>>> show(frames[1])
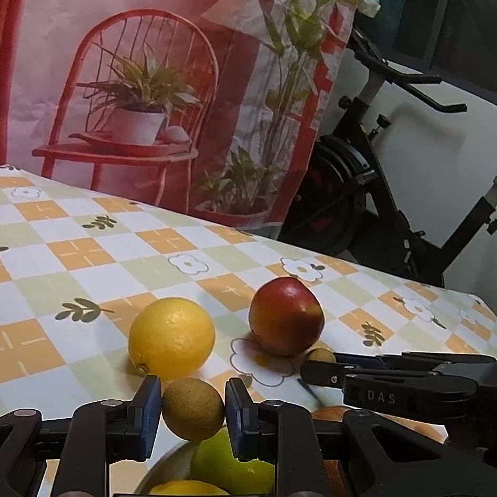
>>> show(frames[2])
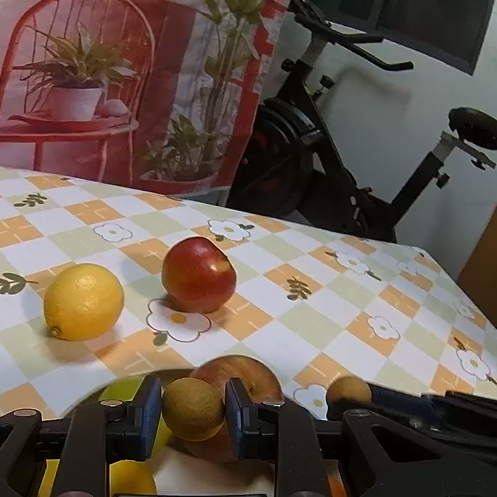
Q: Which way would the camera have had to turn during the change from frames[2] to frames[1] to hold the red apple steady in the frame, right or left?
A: Right.
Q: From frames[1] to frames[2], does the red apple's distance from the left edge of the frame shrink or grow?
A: Shrink.
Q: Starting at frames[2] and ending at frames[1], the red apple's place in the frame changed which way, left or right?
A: Right.
